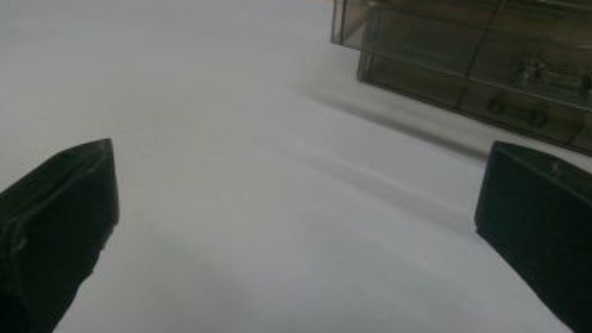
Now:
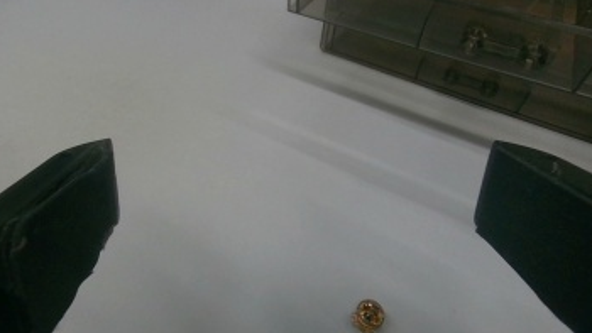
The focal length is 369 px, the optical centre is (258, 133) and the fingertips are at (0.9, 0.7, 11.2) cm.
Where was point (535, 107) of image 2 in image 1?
[590, 138]
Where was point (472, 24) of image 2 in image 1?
[527, 54]
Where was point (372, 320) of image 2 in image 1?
out of view
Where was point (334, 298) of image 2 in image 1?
out of view
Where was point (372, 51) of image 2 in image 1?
[411, 80]
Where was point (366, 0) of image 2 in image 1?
[404, 30]
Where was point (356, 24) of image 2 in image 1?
[394, 53]
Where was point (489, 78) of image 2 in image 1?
[538, 108]
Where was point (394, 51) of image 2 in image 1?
[433, 80]
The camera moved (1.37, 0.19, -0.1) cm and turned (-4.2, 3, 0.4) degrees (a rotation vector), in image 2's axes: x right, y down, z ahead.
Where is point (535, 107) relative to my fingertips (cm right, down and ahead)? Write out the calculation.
Same point in image 1: (590, 138)
Lens distortion: small
Without the rotation = (590, 138) rotated by (4.2, -3, -0.4) degrees = (557, 109)
Disparity in x = 557 − 535 = 22 px
Pixels from centre = 557 − 258 = 299 px
Depth = (focal length × move right − pixels from centre × move ahead) ÷ disparity = (369 × 1.37 − 299 × (-0.1)) ÷ 22 = (505.53 − (-29.9)) ÷ 22 = 535.43 ÷ 22 = 24.3 cm
Right of the camera ≈ 18.4 cm
Down from the camera ≈ -1.7 cm
Offset = (right, down, depth) − fingertips = (18.4, -1.7, 24.3) − (0.9, 0.7, 11.2) = (17.5, -2.4, 13.1) cm
Is that point where the fingertips would close? no
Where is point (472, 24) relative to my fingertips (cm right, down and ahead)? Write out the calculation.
Same point in image 1: (527, 54)
Lens distortion: small
Without the rotation = (527, 54) rotated by (4.2, -3, -0.4) degrees = (502, 27)
Disparity in x = 502 − 472 = 30 px
Pixels from centre = 502 − 258 = 244 px
Depth = (focal length × move right − pixels from centre × move ahead) ÷ disparity = (369 × 1.37 − 244 × (-0.1)) ÷ 30 = (505.53 − (-24.4)) ÷ 30 = 529.93 ÷ 30 = 17.7 cm
Right of the camera ≈ 10.4 cm
Down from the camera ≈ -5.3 cm
Offset = (right, down, depth) − fingertips = (10.4, -5.3, 17.7) − (0.9, 0.7, 11.2) = (9.5, -6.0, 6.5) cm
Is that point where the fingertips would close? no
